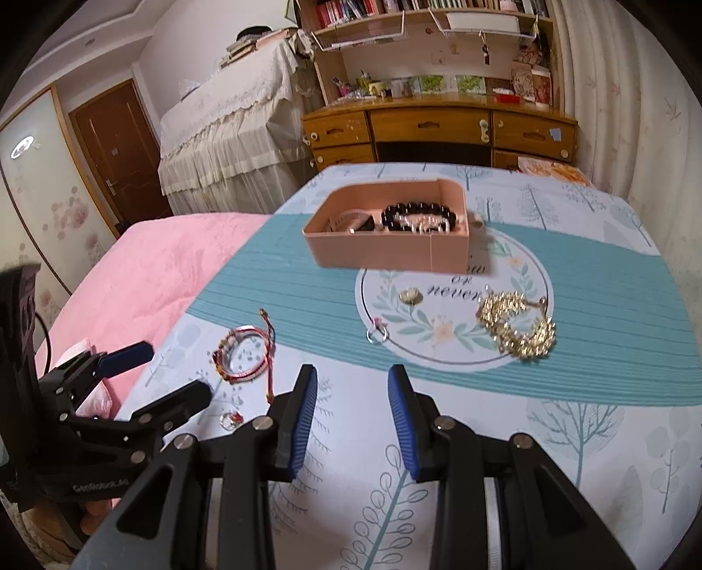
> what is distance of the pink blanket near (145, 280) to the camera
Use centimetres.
71.6 centimetres
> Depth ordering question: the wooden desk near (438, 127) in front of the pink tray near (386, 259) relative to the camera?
no
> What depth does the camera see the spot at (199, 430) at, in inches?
7.8 inches
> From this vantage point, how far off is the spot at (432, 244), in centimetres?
23.9 centimetres
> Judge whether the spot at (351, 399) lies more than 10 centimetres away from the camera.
yes
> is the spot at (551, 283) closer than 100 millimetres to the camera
no
